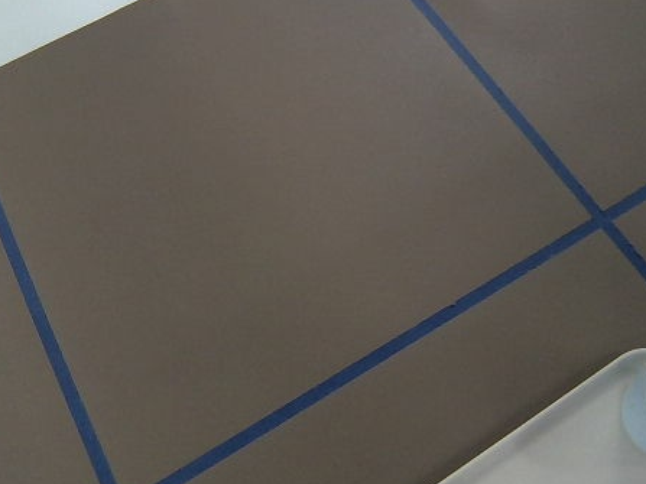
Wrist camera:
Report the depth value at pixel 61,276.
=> It's 20.7 in away.
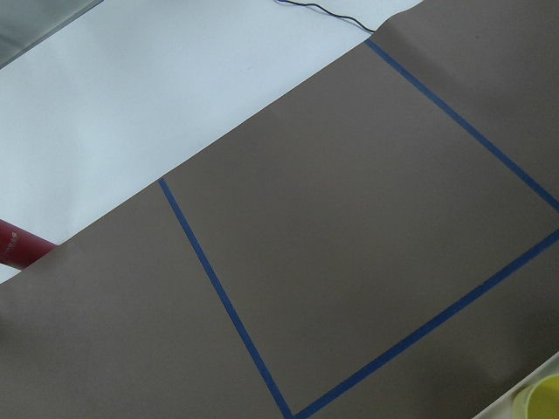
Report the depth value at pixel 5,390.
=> It's 21.9 in away.
